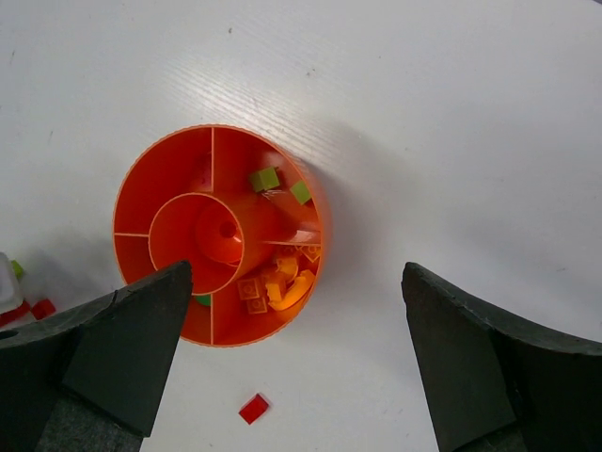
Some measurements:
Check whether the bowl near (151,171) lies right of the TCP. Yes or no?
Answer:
no
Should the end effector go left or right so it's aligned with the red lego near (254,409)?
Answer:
left
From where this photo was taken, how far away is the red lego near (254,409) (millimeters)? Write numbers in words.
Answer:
three hundred forty-six millimetres
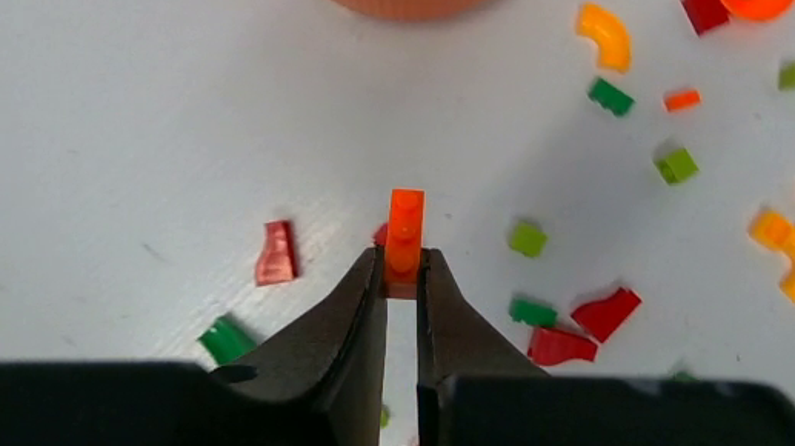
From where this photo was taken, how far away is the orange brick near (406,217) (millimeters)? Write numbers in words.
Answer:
one hundred forty-two millimetres
